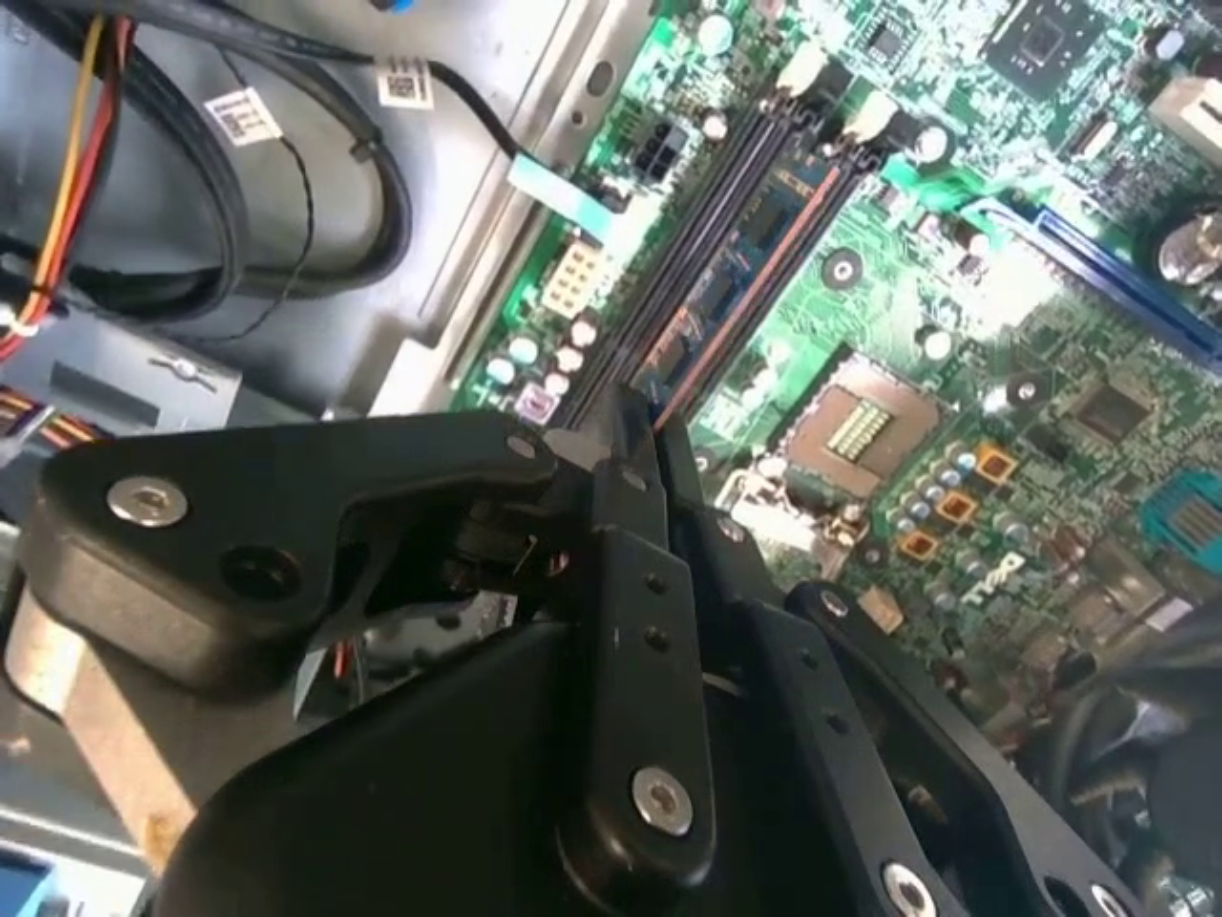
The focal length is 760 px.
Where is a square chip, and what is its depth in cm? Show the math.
Location: (1110, 411)
Endpoints: (1096, 435), (1124, 392)
Size in the image = sqrt((1124 - 1096)^2 + (435 - 392)^2) = 51 px
Actual size: about 1.6 cm
Depth = focal length * actual size / size in the image = 760 * 1.6 / 51 = 23.8 cm
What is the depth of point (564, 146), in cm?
21.1
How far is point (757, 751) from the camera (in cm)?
8.1
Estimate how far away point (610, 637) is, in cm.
7.9
